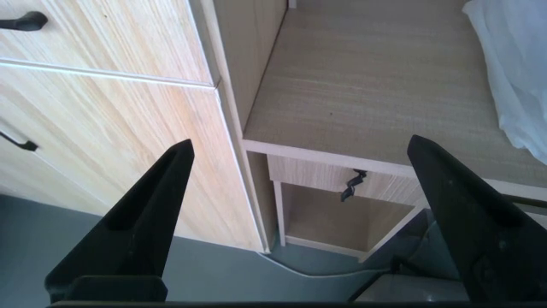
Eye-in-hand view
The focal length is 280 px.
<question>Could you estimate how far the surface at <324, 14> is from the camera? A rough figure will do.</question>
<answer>549 mm</answer>
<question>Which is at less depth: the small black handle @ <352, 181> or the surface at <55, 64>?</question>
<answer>The surface at <55, 64></answer>
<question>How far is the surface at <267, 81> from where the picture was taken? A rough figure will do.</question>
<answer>456 mm</answer>
